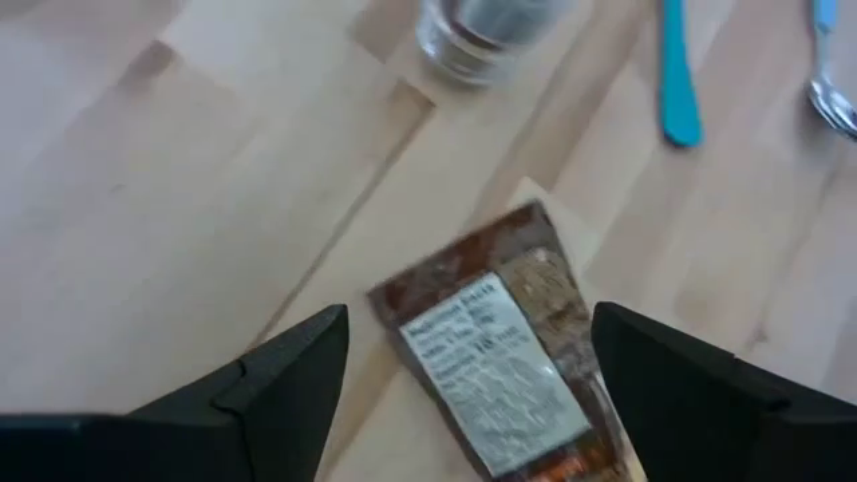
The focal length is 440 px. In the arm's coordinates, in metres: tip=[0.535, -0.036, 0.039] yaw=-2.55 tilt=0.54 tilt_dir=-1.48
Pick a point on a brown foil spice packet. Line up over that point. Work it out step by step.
Brown foil spice packet: at (484, 313)
Spot straight below the gripper: (423, 314)
Error right in the picture ~ 0.024 m
Error up in the picture ~ 0.000 m
Picture right, in the arm's axes = (cos(yaw), sin(yaw)) = (cos(-2.55), sin(-2.55)) = (-0.830, -0.558)
Picture up, in the arm's axes = (-sin(yaw), cos(yaw)) = (0.558, -0.830)
Move = error right * picture right + error up * picture up = 0.024 * (-0.830, -0.558) + 0.000 * (0.558, -0.830) = (-0.020, -0.013) m
Target = tip + move = (0.535, -0.036) + (-0.020, -0.013) = (0.515, -0.049) m
Distance to move = sqrt((-0.020)**2 + (-0.013)**2) = 0.024 m
Lined up before the move (within 0.02 m)? 0.024 >= 0.02, so no
